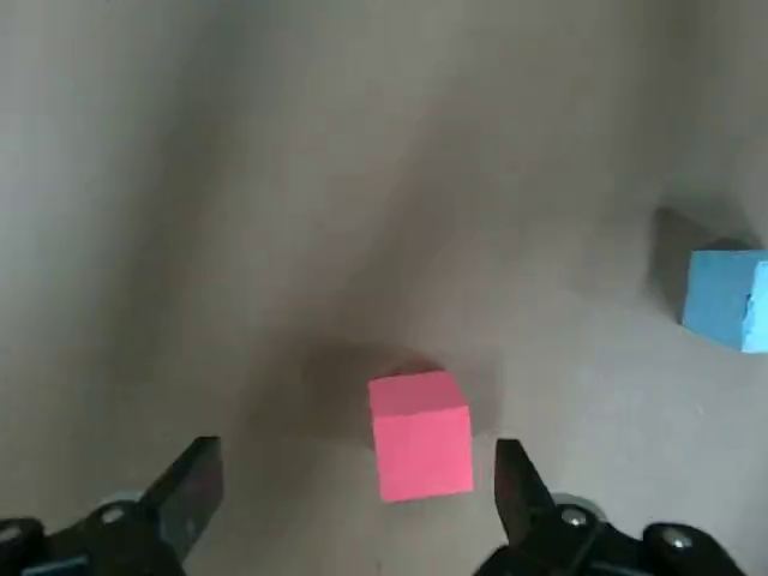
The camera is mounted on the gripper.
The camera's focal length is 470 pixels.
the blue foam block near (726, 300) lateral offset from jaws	Right 24 cm.
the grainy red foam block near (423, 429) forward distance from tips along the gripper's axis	12 cm.
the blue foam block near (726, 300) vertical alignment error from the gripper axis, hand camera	Up 3 cm.
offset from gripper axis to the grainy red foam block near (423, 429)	Right 3 cm, down 5 cm.
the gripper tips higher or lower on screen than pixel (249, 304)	Lower.
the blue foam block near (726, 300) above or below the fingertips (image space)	Above.
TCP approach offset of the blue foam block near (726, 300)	17 cm.
